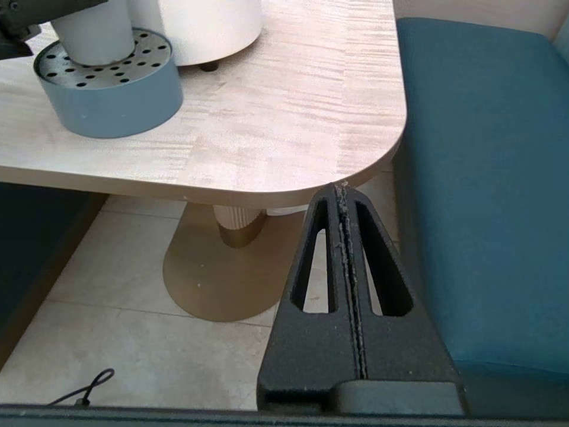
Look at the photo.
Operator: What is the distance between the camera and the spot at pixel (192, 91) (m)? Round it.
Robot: 0.42 meters
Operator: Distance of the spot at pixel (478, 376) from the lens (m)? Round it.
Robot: 0.56 meters
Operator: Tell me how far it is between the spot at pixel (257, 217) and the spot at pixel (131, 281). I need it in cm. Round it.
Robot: 40 centimeters
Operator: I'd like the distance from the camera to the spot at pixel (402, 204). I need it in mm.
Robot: 914 millimeters
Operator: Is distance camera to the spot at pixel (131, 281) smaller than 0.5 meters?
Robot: No
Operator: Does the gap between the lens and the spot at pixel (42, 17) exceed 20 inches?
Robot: No
